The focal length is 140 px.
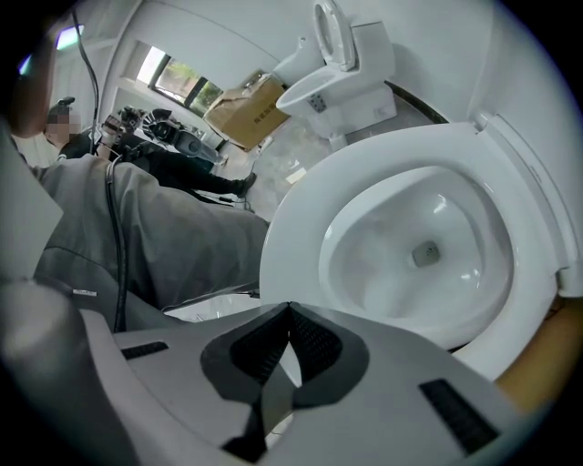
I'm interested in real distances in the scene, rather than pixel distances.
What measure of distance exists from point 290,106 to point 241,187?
2.750 ft

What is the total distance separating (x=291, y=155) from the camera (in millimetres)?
1022

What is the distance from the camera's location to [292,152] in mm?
1016

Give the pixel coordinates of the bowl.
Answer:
(428, 273)

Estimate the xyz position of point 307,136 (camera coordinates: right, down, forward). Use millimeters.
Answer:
(136, -800, 975)

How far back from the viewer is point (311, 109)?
0.571m

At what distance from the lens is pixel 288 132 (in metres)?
1.128

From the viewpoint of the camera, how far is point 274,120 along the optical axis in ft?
3.897

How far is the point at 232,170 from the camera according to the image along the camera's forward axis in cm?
153.4

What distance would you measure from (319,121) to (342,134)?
0.188 metres

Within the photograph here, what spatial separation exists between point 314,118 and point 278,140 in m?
0.624

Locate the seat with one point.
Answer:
(293, 228)

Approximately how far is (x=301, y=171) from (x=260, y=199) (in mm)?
392

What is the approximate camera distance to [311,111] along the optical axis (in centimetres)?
59.0

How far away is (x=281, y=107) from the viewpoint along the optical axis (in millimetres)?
628

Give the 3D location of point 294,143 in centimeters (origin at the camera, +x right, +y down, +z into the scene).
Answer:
(3.4, -76.8, 103.6)
